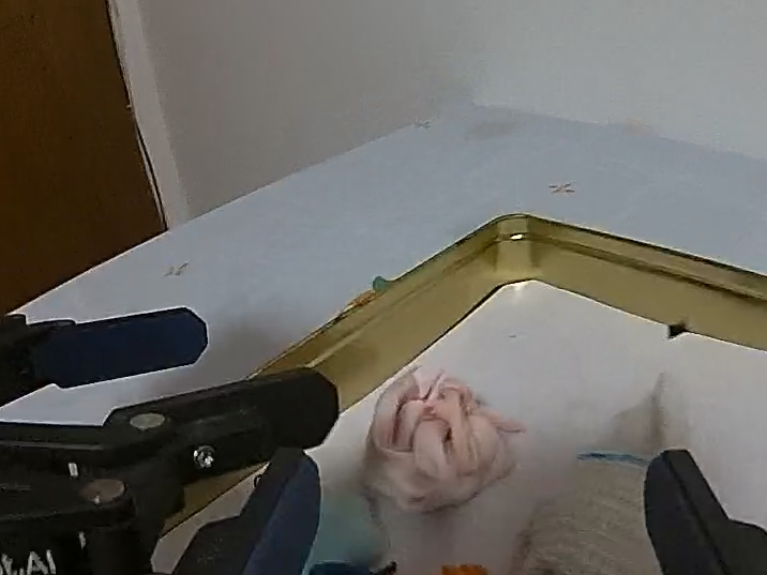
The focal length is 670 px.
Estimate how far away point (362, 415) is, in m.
0.256
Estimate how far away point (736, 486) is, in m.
0.203
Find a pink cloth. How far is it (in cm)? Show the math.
Location: (438, 444)
Opposite edges: (376, 408), (488, 483)
Size in pixels = √((488 − 376)² + (483 − 408)²) = 135 px
Real size ≈ 4.5 cm
Depth = focal length × real size ÷ size in pixels = 670 × 4.5 ÷ 135 = 22.3 cm
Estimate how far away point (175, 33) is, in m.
1.214
